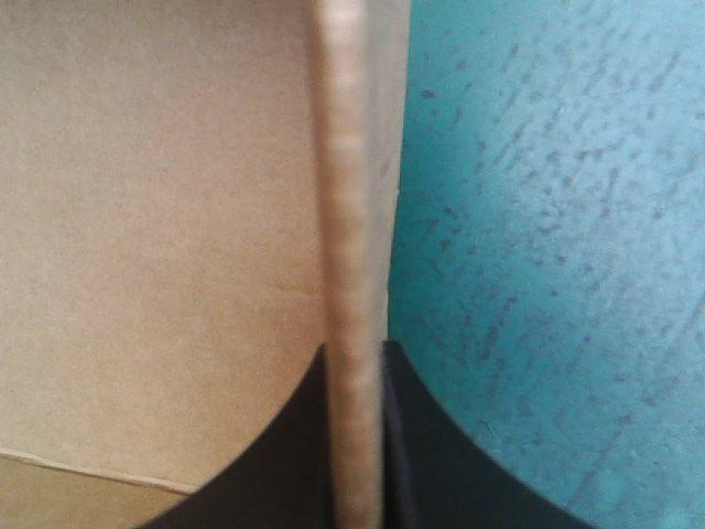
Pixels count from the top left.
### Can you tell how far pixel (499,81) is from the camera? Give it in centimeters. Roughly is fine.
20 centimeters.

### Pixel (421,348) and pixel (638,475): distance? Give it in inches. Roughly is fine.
roughly 3 inches

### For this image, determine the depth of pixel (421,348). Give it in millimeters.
Pixel (421,348) sits about 205 millimeters away.

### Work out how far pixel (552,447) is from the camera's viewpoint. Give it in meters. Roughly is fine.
Around 0.19 meters.

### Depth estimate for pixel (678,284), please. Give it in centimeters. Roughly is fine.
Close to 18 centimeters.

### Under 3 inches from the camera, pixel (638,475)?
Nope

